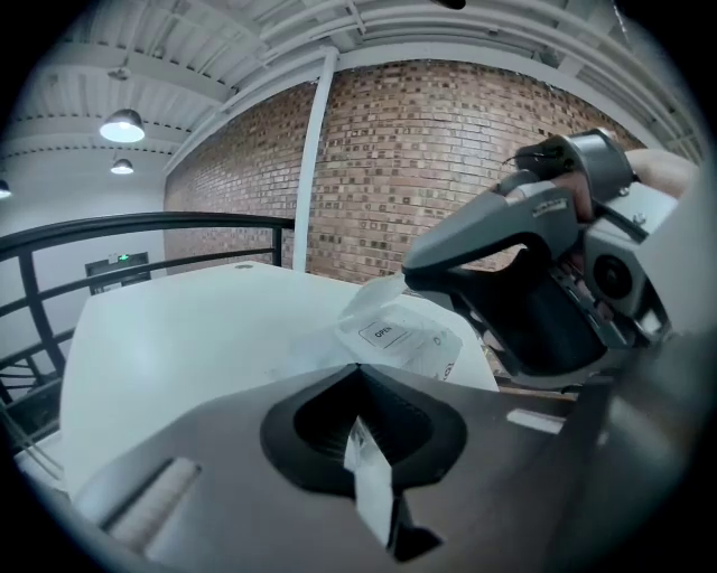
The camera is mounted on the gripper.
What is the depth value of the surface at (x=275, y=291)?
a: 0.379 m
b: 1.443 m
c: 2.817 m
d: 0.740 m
a
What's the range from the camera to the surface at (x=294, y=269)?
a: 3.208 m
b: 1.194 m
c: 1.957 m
b
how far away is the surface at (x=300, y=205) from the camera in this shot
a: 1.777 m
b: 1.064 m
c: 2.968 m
b
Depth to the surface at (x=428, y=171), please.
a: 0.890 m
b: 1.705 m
a
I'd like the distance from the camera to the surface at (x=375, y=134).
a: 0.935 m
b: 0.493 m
a
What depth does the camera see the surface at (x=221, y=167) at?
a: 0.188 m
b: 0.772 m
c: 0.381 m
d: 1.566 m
d
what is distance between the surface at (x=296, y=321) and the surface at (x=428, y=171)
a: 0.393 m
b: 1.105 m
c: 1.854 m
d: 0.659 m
b
